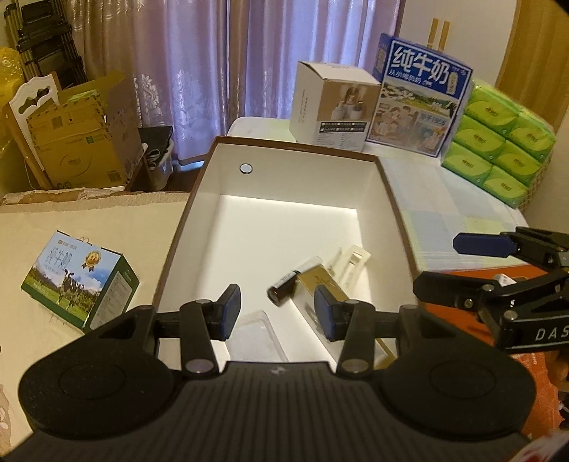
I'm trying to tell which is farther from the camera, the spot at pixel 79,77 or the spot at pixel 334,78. The spot at pixel 79,77
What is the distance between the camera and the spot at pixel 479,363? About 4.8 cm
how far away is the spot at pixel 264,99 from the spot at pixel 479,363 About 153.1 cm
